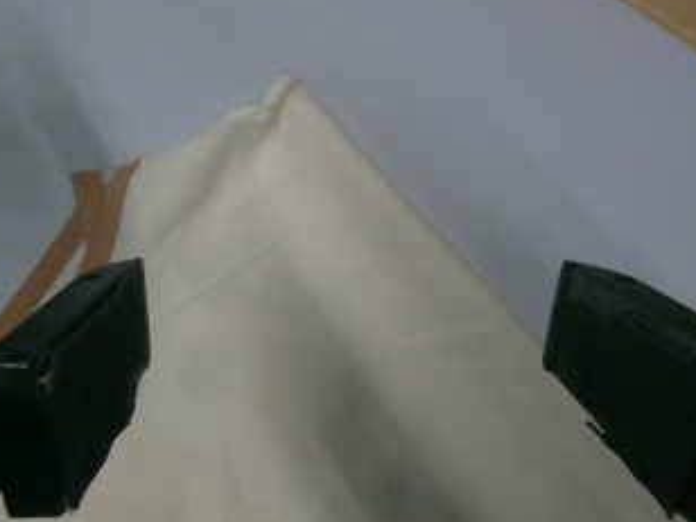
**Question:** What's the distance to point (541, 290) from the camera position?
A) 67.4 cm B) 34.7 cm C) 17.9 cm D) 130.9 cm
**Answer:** C)

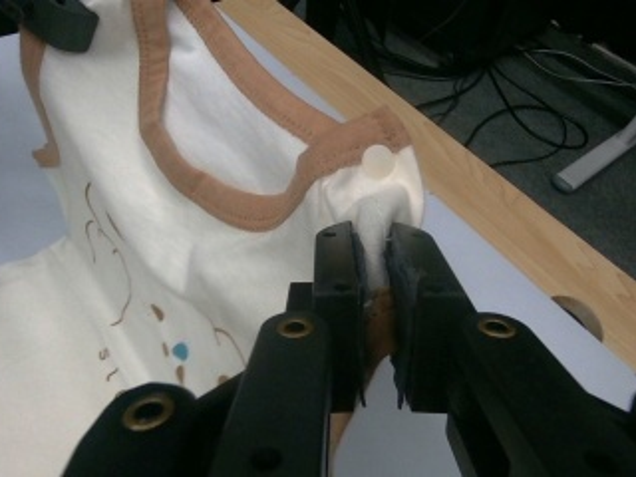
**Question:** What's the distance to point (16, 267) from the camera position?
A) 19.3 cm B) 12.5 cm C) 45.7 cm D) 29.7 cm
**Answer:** D)

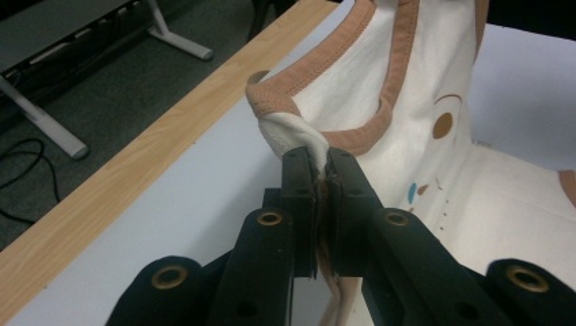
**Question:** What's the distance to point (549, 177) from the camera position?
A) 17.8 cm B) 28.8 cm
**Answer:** B)

